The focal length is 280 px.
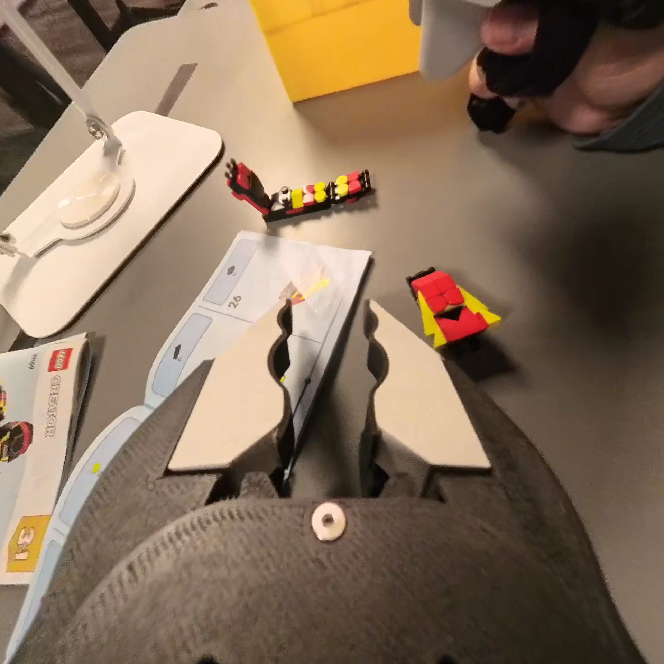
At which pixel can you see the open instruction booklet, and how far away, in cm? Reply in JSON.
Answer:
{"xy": [287, 273], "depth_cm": 18.4}

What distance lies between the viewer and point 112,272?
8.54 inches

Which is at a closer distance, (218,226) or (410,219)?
(410,219)

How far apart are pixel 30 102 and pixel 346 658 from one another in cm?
302.0

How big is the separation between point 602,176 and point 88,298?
0.351 metres

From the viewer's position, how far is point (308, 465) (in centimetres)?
13.9

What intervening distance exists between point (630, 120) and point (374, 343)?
170 millimetres

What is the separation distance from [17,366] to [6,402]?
0.023 meters

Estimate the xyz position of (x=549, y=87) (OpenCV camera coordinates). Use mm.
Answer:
(86, -97, 110)

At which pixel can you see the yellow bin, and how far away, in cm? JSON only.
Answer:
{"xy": [341, 46], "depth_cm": 21.1}

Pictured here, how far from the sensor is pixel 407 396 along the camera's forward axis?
0.081 meters

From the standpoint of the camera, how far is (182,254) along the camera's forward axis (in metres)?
0.213

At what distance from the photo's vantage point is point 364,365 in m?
0.151

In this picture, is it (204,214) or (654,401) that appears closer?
(654,401)

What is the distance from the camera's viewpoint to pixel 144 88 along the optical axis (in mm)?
325

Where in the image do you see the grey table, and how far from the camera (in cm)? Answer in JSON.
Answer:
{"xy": [538, 251], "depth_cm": 15.3}

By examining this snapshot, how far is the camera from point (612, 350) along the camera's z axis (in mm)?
128

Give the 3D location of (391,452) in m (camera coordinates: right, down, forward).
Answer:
(0.015, 0.030, 0.069)

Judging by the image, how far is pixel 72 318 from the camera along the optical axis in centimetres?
20.9

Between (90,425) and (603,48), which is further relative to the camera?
(90,425)
